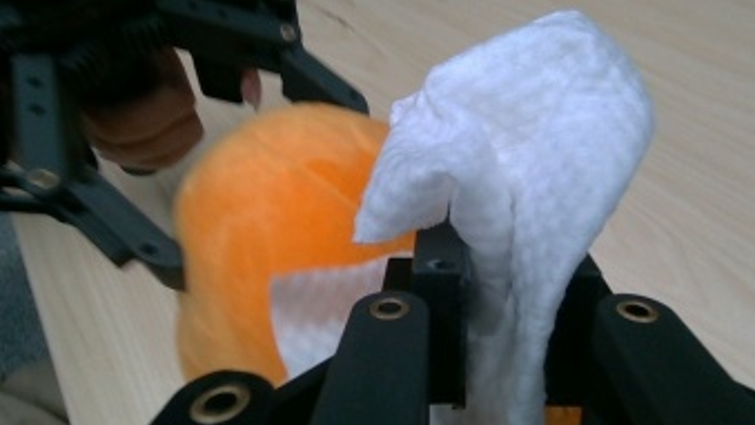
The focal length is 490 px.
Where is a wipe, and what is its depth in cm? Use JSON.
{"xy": [522, 172], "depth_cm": 8.2}
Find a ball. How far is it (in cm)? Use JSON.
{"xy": [255, 219], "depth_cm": 10.5}
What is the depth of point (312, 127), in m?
0.124
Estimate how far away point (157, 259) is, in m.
0.128
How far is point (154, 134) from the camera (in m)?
0.200
